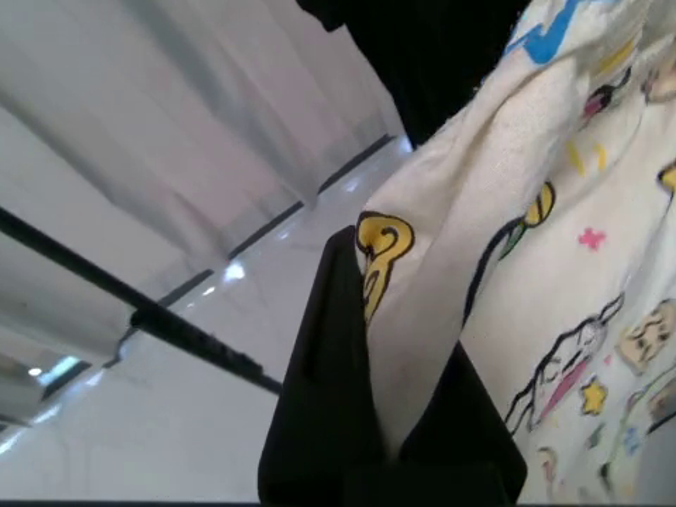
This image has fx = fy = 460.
What's the distance to pixel x=286, y=23 from the camera position? [meters] Just the number.
1.2
In this picture, how far from the camera is pixel x=335, y=49? [meters] Just the number.
1.4
Give me the depth of pixel x=226, y=448. [meters] Just the number.
1.3
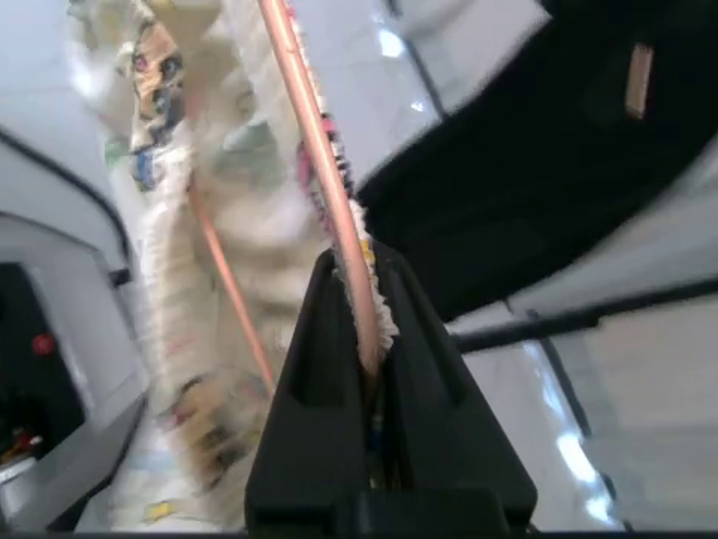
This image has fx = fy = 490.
What's the distance to pixel x=48, y=306 from the camera position? [meters] Just the number.
0.7
In this picture, how far from the camera is pixel x=663, y=274? [meters] Just the number.
1.2
Give me the depth of pixel x=108, y=199. [meters] Just the number.
1.0
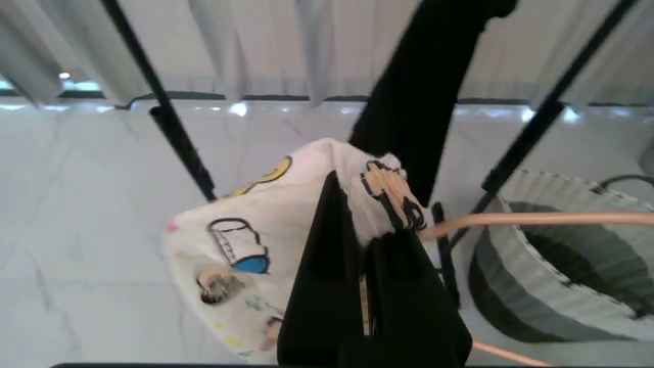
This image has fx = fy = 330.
What's the distance to pixel x=368, y=47 from the camera position? [meters] Just the number.
1.4
In this picture, how far from the camera is pixel x=43, y=225? [meters] Just the number.
1.3
Give me the depth of pixel x=599, y=198. [meters] Just the number.
0.9
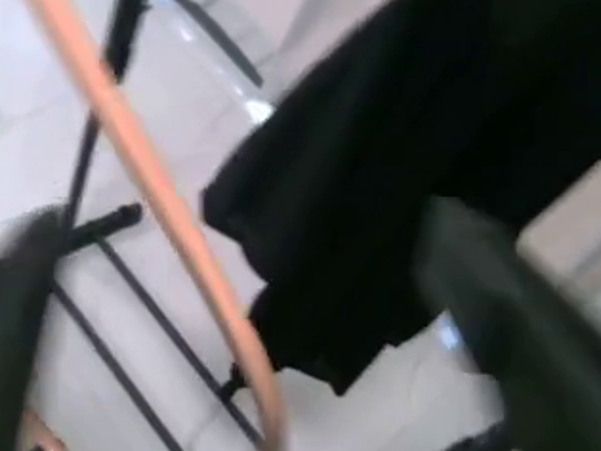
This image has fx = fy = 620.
What's the distance to pixel x=6, y=123 from the camera position? [meters] Just the number.
1.4
In this picture, how far from the camera is pixel x=159, y=251? [meters] Just the number.
1.3
Give me the depth of pixel x=176, y=362. [meters] Just the number.
1.2
